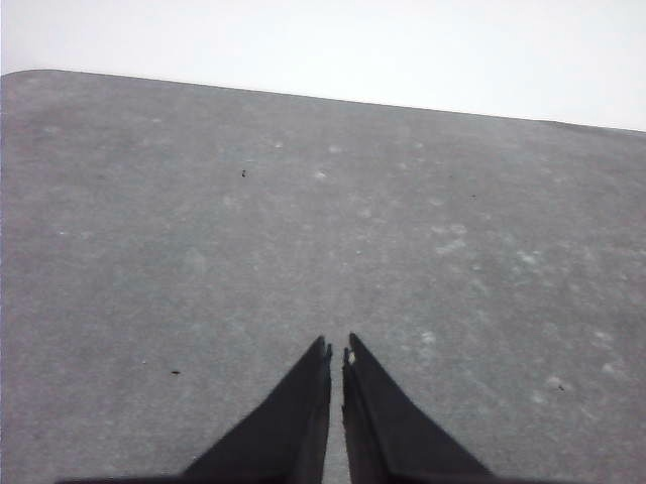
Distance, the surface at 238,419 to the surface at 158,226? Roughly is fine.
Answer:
about 19 cm
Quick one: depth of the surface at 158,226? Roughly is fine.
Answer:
about 36 cm
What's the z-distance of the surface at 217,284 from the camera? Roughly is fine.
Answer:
about 31 cm
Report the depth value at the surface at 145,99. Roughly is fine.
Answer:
about 60 cm
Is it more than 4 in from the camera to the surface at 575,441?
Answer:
yes
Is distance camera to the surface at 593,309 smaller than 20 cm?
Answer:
no
